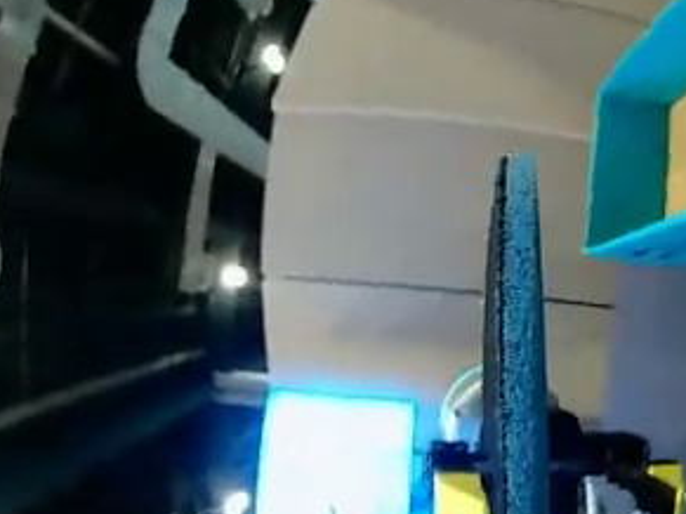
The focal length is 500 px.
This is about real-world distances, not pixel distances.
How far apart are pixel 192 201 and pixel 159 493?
3.14m

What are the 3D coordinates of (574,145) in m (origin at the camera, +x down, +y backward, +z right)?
(-0.463, -1.749, 0.852)

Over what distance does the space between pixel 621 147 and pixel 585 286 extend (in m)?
1.28

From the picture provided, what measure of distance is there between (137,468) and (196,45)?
4.28 m

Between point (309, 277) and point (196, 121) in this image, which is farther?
point (196, 121)

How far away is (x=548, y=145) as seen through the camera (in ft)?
5.82

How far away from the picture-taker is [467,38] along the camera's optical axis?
1.96 meters

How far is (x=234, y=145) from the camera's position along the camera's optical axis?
5614 mm

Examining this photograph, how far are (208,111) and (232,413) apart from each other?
339.3cm

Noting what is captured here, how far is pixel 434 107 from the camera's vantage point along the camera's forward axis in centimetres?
185.7

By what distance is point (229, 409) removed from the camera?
5727 millimetres

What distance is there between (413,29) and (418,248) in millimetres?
965

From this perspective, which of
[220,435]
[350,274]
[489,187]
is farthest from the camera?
[220,435]

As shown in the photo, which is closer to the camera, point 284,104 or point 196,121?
point 284,104

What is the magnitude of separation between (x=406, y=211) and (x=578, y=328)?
2.856 ft

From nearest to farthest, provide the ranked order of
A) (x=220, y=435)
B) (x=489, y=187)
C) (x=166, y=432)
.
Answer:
1. (x=489, y=187)
2. (x=166, y=432)
3. (x=220, y=435)

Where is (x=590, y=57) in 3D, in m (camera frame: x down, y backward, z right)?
(-0.916, -1.855, 0.971)

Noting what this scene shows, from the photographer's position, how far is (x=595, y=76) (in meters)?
1.82

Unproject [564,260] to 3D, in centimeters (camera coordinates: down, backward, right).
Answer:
(0.0, -184.3, 87.5)

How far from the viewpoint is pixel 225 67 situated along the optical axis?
17.393 feet

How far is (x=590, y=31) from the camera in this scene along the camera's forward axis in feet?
6.25

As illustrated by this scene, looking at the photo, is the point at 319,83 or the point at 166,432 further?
the point at 166,432

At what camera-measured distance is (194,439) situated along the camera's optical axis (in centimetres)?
543.6
